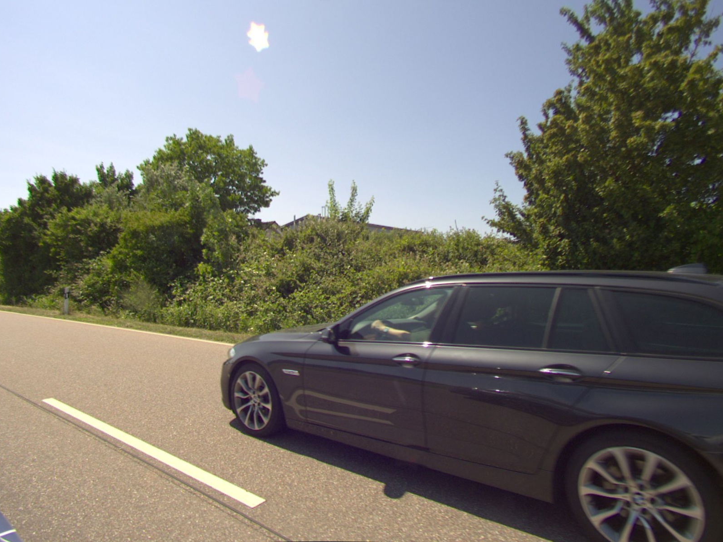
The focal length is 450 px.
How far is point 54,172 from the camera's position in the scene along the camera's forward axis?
27636 millimetres

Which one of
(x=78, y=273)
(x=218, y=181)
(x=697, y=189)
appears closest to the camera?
(x=697, y=189)

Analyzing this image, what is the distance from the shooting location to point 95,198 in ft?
85.4

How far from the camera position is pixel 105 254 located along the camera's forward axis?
893 inches

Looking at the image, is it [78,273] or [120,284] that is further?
[78,273]

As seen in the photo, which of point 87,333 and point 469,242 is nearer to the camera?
point 87,333

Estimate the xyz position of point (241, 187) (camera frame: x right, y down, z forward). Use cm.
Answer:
(-997, -674, 3687)

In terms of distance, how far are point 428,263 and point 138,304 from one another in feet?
34.7

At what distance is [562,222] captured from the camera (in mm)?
9602

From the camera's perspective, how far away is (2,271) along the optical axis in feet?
96.8

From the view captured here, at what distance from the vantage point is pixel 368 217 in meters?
22.6

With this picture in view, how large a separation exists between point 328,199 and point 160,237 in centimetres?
845

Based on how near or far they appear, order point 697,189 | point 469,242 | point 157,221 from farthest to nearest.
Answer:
point 157,221 → point 469,242 → point 697,189

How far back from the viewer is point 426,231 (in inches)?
646

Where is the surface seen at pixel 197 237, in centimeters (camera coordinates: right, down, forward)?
(-680, -135, 1822)

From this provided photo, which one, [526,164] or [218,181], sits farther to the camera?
[218,181]

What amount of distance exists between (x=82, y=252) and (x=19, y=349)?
50.9ft

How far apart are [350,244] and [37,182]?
80.1 ft

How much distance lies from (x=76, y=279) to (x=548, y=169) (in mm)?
22591

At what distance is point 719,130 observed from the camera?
756 cm

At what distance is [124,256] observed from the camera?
774 inches

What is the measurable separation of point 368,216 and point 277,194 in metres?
17.0

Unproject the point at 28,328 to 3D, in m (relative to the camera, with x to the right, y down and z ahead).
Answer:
(-10.32, 1.73, 13.23)
